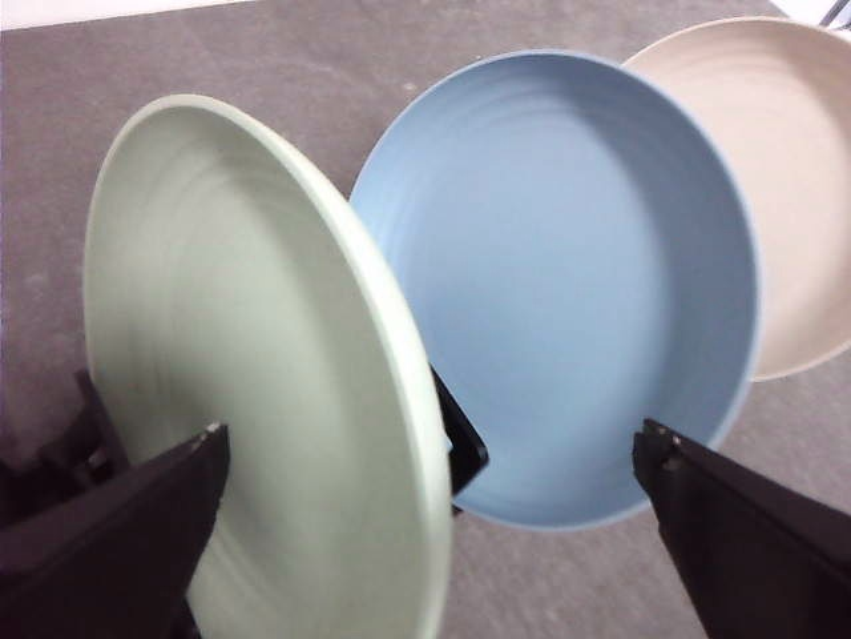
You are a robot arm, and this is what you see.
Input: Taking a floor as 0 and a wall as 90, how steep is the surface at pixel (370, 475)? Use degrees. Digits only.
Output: 79
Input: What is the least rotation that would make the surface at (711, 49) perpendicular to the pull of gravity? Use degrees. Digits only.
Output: 70
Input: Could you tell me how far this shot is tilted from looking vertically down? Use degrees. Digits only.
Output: 35
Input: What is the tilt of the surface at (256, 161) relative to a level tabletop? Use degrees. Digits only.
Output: 83
